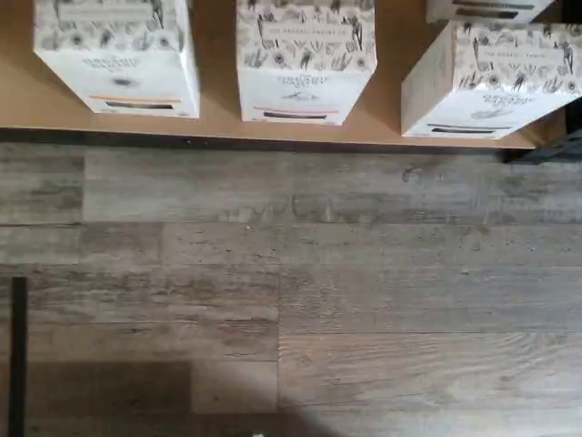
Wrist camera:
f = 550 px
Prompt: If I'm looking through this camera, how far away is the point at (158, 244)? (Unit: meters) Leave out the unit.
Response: 0.696

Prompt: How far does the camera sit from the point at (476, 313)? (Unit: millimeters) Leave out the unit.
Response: 723

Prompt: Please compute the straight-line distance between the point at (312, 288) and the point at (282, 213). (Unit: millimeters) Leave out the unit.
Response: 104

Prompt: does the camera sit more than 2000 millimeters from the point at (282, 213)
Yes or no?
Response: No.

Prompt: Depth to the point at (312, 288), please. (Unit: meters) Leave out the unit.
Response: 0.706

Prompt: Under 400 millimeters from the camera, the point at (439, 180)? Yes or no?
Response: No.

